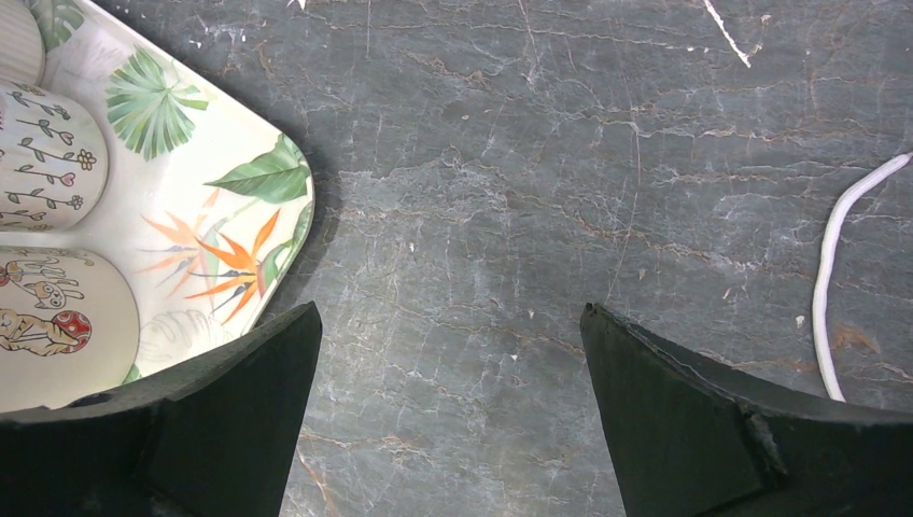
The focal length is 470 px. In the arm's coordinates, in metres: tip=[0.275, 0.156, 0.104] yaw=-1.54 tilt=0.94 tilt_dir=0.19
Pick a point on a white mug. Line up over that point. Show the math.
White mug: pixel (68, 304)
Going straight down, the gripper lands at: (490, 298)
Offset right in the picture ≈ -0.219 m
Offset up in the picture ≈ -0.004 m
Picture right, in the arm's axes = (cos(yaw), sin(yaw)) = (cos(-1.54), sin(-1.54)) = (0.031, -1.000)
Picture up, in the arm's axes = (-sin(yaw), cos(yaw)) = (1.000, 0.031)
Move = offset right · picture right + offset up · picture up = -0.219 · (0.031, -1.000) + (-0.004) · (1.000, 0.031) = (-0.011, 0.219) m
Goal = tip + move = (0.275, 0.156) + (-0.011, 0.219) = (0.264, 0.375) m
Length of the move = √((-0.011)² + 0.219²) = 0.219 m
Lined up before moving (within 0.02 m)? 0.219 ≥ 0.02, so no
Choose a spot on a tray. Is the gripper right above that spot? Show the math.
Tray: pixel (198, 223)
Going straight down, the gripper lands at: (490, 298)
Offset right in the picture ≈ -0.175 m
Offset up in the picture ≈ 0.042 m
Picture right, in the arm's axes = (cos(yaw), sin(yaw)) = (cos(-1.54), sin(-1.54)) = (0.031, -1.000)
Picture up, in the arm's axes = (-sin(yaw), cos(yaw)) = (1.000, 0.031)
Move = offset right · picture right + offset up · picture up = -0.175 · (0.031, -1.000) + 0.042 · (1.000, 0.031) = (0.037, 0.176) m
Goal = tip + move = (0.275, 0.156) + (0.037, 0.176) = (0.312, 0.332) m
Length of the move = √(0.037² + 0.176²) = 0.180 m
Lined up (within 0.02 m)? 0.180 ≥ 0.02, so no
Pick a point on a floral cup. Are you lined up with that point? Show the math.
Floral cup: pixel (52, 140)
Going straight down, the gripper lands at: (490, 298)
Offset right in the picture ≈ -0.234 m
Offset up in the picture ≈ 0.084 m
Picture right, in the arm's axes = (cos(yaw), sin(yaw)) = (cos(-1.54), sin(-1.54)) = (0.031, -1.000)
Picture up, in the arm's axes = (-sin(yaw), cos(yaw)) = (1.000, 0.031)
Move = offset right · picture right + offset up · picture up = -0.234 · (0.031, -1.000) + 0.084 · (1.000, 0.031) = (0.077, 0.237) m
Goal = tip + move = (0.275, 0.156) + (0.077, 0.237) = (0.352, 0.393) m
Length of the move = √(0.077² + 0.237²) = 0.249 m
Lined up (within 0.02 m)? 0.249 ≥ 0.02, so no
